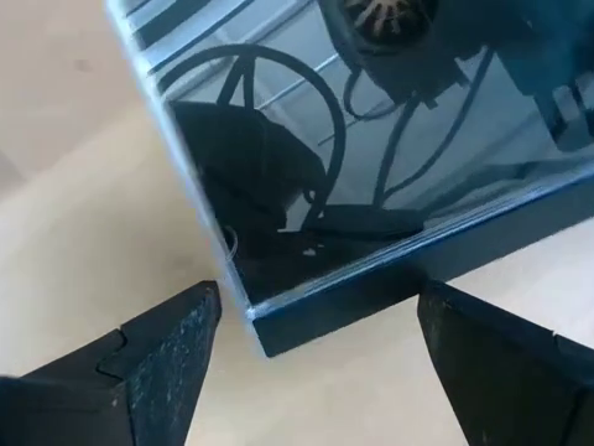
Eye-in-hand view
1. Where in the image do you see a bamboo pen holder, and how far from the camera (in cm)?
can't see any bamboo pen holder
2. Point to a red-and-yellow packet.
not in frame
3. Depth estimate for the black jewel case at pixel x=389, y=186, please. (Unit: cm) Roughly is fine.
11cm
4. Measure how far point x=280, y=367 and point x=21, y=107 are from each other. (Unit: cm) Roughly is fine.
9cm
